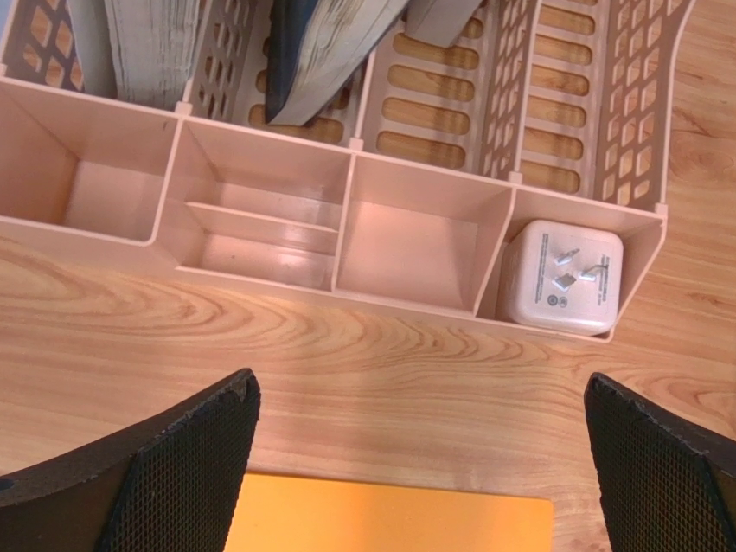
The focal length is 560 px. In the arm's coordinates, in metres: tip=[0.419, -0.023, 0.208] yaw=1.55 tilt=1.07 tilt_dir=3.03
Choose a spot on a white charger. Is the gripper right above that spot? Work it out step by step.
White charger: at (563, 259)
Where the gripper would land: (370, 404)
Error right in the picture ≈ 0.097 m
Error up in the picture ≈ 0.076 m
Picture right, in the arm's axes = (cos(yaw), sin(yaw)) = (cos(1.55), sin(1.55)) = (0.021, 1.000)
Picture up, in the arm's axes = (-sin(yaw), cos(yaw)) = (-1.000, 0.021)
Move = error right × picture right + error up × picture up = 0.097 × (0.021, 1.000) + 0.076 × (-1.000, 0.021) = (-0.074, 0.099) m
New position = tip + move = (0.419, -0.023) + (-0.074, 0.099) = (0.345, 0.076) m
Length of the move = √((-0.074)² + 0.099²) = 0.124 m
Lined up (within 0.02 m)? 0.124 ≥ 0.02, so no
